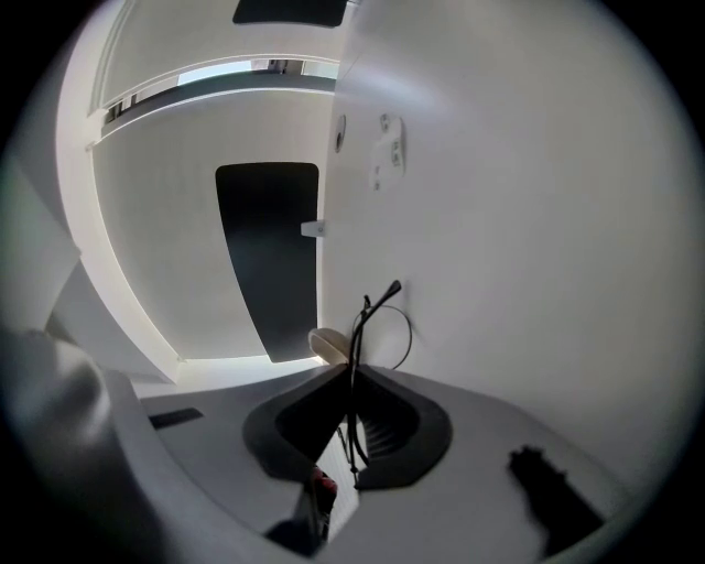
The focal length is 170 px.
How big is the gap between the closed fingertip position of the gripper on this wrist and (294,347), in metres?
0.658

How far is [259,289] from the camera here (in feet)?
1.525

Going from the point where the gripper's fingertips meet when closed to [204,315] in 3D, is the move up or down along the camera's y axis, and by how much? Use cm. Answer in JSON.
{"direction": "down", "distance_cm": 10.9}

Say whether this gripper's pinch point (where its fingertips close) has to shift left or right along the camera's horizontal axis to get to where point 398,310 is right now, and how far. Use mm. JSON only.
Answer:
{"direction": "right", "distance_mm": 43}

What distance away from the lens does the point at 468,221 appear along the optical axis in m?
0.066

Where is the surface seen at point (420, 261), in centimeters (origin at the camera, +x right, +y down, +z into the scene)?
(4.3, -1.4, 10.3)

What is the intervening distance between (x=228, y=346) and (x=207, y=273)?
0.484 m

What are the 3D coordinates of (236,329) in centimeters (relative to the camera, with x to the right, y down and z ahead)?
(-61.5, 24.7, 74.4)

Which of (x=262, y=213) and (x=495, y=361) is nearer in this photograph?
(x=495, y=361)

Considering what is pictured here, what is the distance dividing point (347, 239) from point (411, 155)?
0.159m

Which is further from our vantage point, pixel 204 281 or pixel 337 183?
pixel 204 281

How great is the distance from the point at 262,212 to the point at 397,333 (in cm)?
39.8

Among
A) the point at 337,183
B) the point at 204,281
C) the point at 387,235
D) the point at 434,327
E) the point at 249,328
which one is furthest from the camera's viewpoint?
the point at 249,328

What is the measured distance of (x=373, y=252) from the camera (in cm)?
16.4

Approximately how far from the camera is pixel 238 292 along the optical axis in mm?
642

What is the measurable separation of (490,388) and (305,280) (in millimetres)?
496

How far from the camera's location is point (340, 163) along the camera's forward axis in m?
0.234

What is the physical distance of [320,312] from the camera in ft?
1.956

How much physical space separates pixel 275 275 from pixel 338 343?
34.9 centimetres

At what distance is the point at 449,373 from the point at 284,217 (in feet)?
1.417

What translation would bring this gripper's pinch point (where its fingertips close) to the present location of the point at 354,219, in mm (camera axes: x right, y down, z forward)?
(7, -135, 101)

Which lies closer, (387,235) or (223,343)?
(387,235)

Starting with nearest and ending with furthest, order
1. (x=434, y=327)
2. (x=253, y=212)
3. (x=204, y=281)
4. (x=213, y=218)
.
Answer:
(x=434, y=327) → (x=253, y=212) → (x=213, y=218) → (x=204, y=281)

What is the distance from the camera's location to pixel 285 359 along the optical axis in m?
0.705

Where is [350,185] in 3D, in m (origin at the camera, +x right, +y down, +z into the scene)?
(-0.005, -0.131, 0.205)

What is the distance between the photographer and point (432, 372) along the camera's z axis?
9.8 centimetres

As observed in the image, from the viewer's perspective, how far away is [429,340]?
10.1 centimetres
